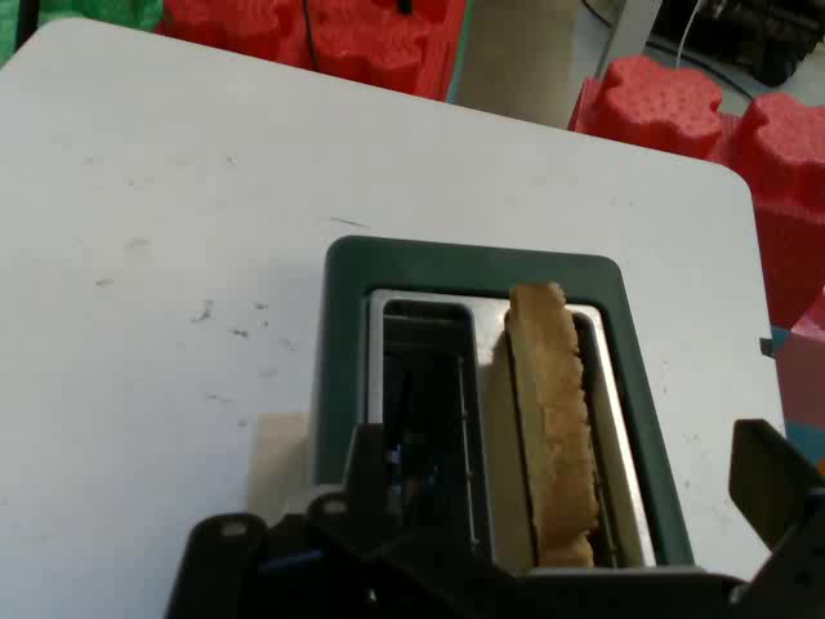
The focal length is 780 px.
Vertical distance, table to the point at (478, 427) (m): 0.166
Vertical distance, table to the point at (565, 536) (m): 0.193
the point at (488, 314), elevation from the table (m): 0.167
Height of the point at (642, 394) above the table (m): 0.166
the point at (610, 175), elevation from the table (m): 0.000
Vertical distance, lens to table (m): 0.403
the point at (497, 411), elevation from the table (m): 0.169
